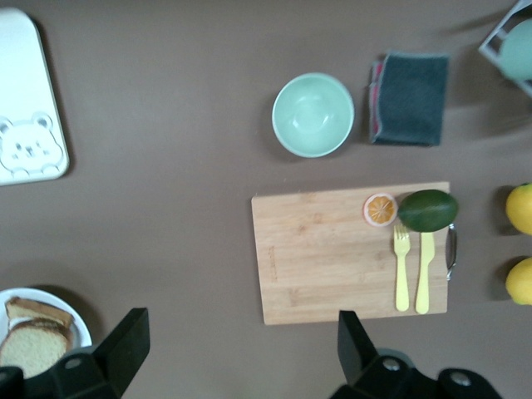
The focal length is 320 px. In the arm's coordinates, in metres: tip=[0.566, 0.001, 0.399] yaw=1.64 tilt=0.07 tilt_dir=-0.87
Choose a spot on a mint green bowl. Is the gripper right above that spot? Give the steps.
Mint green bowl: pixel (312, 114)
Where the gripper would land: (271, 200)
Gap right in the picture ≈ 0.067 m
Gap up in the picture ≈ 0.141 m
Picture right, in the arm's axes = (cos(yaw), sin(yaw)) = (cos(1.64), sin(1.64)) = (-0.069, 0.998)
Picture up, in the arm's axes = (-sin(yaw), cos(yaw)) = (-0.998, -0.069)
Move = gap right × picture right + gap up × picture up = 0.067 × (-0.069, 0.998) + 0.141 × (-0.998, -0.069) = (-0.145, 0.057) m
Target = tip + move = (0.566, 0.001) + (-0.145, 0.057) = (0.421, 0.058) m
Length of the move = √((-0.145)² + 0.057²) = 0.156 m
Lined up (within 0.02 m)? 0.156 ≥ 0.02, so no
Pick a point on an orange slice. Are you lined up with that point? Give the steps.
Orange slice: pixel (381, 205)
Where the gripper would land: (271, 200)
Gap right in the picture ≈ 0.181 m
Gap up in the picture ≈ -0.008 m
Picture right, in the arm's axes = (cos(yaw), sin(yaw)) = (cos(1.64), sin(1.64)) = (-0.069, 0.998)
Picture up, in the arm's axes = (-sin(yaw), cos(yaw)) = (-0.998, -0.069)
Move = gap right × picture right + gap up × picture up = 0.181 × (-0.069, 0.998) + (-0.008) × (-0.998, -0.069) = (-0.005, 0.181) m
Target = tip + move = (0.566, 0.001) + (-0.005, 0.181) = (0.561, 0.182) m
Length of the move = √((-0.005)² + 0.181²) = 0.181 m
Lined up (within 0.02 m)? 0.181 ≥ 0.02, so no
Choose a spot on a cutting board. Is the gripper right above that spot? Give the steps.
Cutting board: pixel (326, 262)
Where the gripper would land: (271, 200)
Gap right in the picture ≈ 0.094 m
Gap up in the picture ≈ -0.108 m
Picture right, in the arm's axes = (cos(yaw), sin(yaw)) = (cos(1.64), sin(1.64)) = (-0.069, 0.998)
Picture up, in the arm's axes = (-sin(yaw), cos(yaw)) = (-0.998, -0.069)
Move = gap right × picture right + gap up × picture up = 0.094 × (-0.069, 0.998) + (-0.108) × (-0.998, -0.069) = (0.101, 0.101) m
Target = tip + move = (0.566, 0.001) + (0.101, 0.101) = (0.667, 0.102) m
Length of the move = √(0.101² + 0.101²) = 0.143 m
Lined up (within 0.02 m)? 0.143 ≥ 0.02, so no
